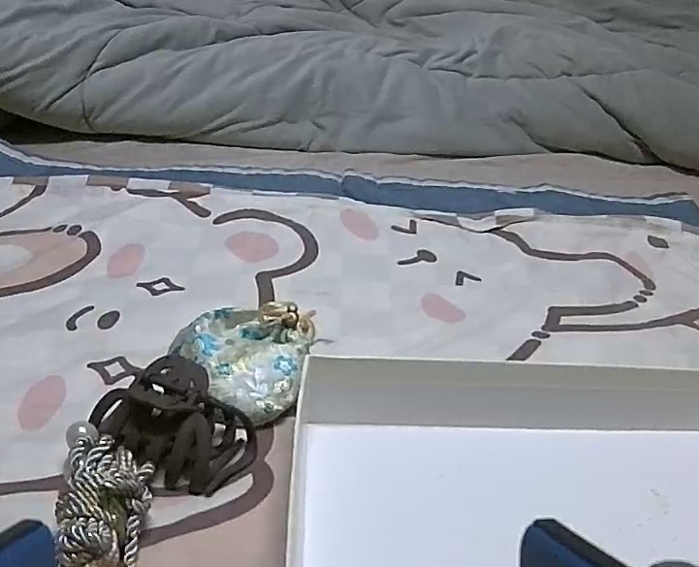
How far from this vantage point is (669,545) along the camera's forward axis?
0.371 meters

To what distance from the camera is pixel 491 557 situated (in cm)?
35.9

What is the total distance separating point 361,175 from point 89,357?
39.9 centimetres

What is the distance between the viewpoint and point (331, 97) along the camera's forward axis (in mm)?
847

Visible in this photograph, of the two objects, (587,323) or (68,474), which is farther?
(587,323)

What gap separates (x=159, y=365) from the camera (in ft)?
1.334

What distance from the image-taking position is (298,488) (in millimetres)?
349

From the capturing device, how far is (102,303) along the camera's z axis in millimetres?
522

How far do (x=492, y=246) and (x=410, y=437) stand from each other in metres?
0.270

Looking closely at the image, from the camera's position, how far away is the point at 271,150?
83.6 cm

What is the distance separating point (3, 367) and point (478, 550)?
0.333m

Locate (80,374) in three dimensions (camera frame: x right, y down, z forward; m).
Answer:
(-0.179, 0.059, 0.455)

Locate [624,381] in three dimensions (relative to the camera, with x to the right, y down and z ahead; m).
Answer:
(0.178, 0.060, 0.439)

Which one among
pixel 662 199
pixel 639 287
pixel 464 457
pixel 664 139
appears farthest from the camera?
pixel 664 139

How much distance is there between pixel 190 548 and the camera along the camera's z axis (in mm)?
346

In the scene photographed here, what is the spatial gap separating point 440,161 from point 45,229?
468 millimetres

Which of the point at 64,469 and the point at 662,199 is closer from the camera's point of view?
the point at 64,469

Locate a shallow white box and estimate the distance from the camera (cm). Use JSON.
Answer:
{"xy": [531, 499], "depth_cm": 39.7}
